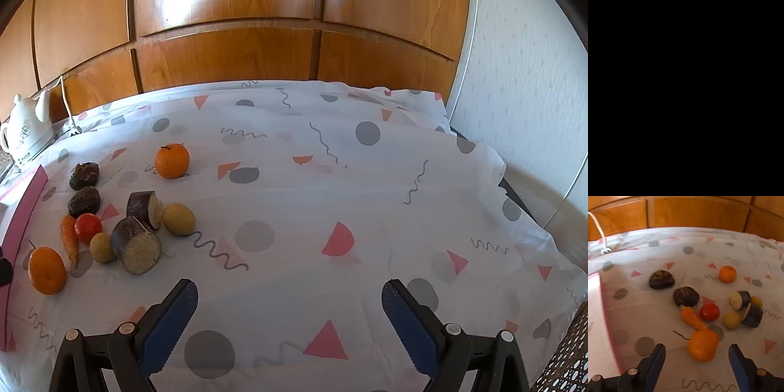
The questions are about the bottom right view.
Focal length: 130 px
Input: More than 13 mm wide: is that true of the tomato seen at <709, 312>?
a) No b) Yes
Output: b) Yes
